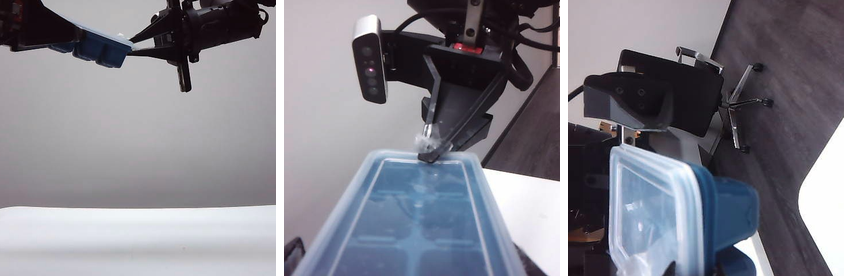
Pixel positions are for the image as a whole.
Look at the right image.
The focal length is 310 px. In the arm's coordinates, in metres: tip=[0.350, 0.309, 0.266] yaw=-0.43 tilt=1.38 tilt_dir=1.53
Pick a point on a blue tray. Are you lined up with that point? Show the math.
Blue tray: at (730, 213)
Spot straight below the gripper: (698, 267)
Gap right in the picture ~ -0.009 m, ignoring height (the point only appears right of the landing spot because of the viewpoint)
Gap up in the picture ~ 0.024 m
Picture right, in the arm's axes = (cos(yaw), sin(yaw)) = (cos(-0.43), sin(-0.43)) = (0.909, -0.417)
Picture up, in the arm's axes = (-sin(yaw), cos(yaw)) = (0.417, 0.909)
Move = gap right * picture right + gap up * picture up = -0.009 * (0.909, -0.417) + 0.024 * (0.417, 0.909) = (0.002, 0.026) m
Goal = tip + move = (0.350, 0.309) + (0.002, 0.026) = (0.352, 0.335) m
Length of the move = sqrt(0.002**2 + 0.026**2) = 0.026 m
Lined up (within 0.02 m)? 0.026 >= 0.02, so no
